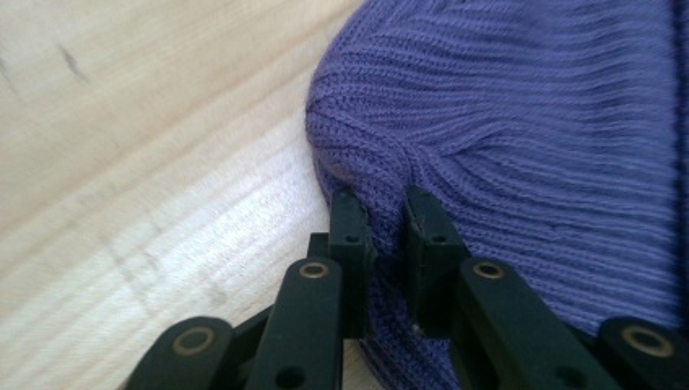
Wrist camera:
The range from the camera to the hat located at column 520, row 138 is 12.4 cm.
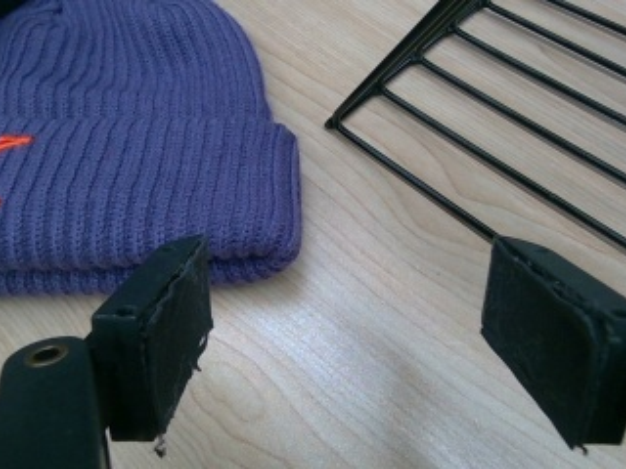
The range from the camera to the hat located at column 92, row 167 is 15.6 cm.
